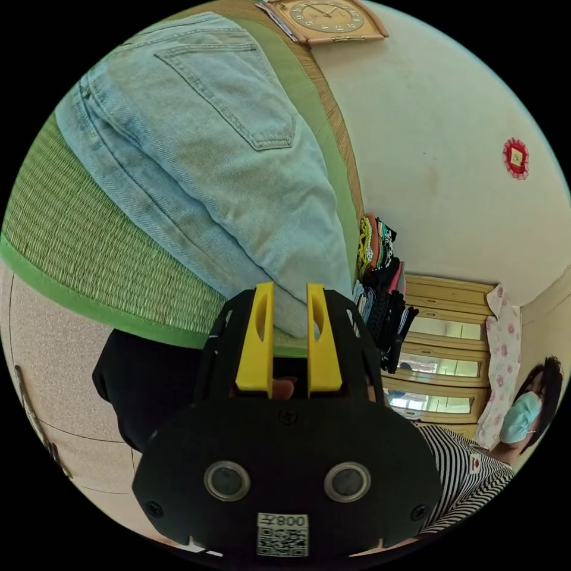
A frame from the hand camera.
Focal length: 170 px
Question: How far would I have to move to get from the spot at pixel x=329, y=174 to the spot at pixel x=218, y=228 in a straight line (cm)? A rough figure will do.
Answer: 38 centimetres

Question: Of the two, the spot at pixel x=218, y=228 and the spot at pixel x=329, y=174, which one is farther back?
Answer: The spot at pixel x=329, y=174

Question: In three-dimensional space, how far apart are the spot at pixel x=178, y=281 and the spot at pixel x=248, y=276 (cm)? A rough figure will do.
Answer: 7 centimetres

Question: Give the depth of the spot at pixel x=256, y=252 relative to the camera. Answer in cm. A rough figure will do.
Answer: 16 centimetres

